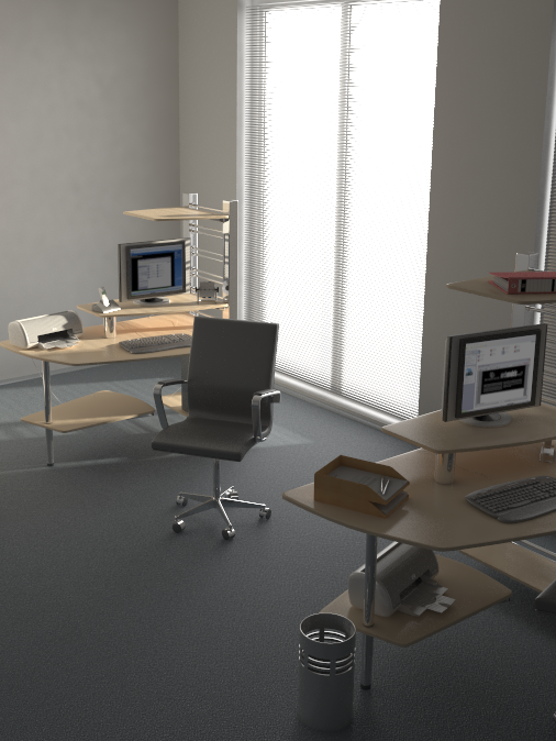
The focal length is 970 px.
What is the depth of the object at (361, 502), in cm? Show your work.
Edge pixels: (314, 497), (408, 498)
Actual size: about 37.0 cm
Size in pixels = sqrt((408 - 314)^2 + (498 - 497)^2) = 94 px
Distance = focal length * actual size / size in pixels = 970 * 37.0 / 94 = 381.8 cm
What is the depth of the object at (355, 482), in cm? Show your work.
Edge pixels: (314, 478), (408, 481)
Actual size: about 37.2 cm
Size in pixels = sqrt((408 - 314)^2 + (481 - 478)^2) = 94 px
Distance = focal length * actual size / size in pixels = 970 * 37.2 / 94 = 383.9 cm
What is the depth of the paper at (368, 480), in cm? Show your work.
Edge pixels: (329, 472), (401, 489)
Actual size: about 28.9 cm
Size in pixels = sqrt((401 - 329)^2 + (489 - 472)^2) = 74 px
Distance = focal length * actual size / size in pixels = 970 * 28.9 / 74 = 378.8 cm
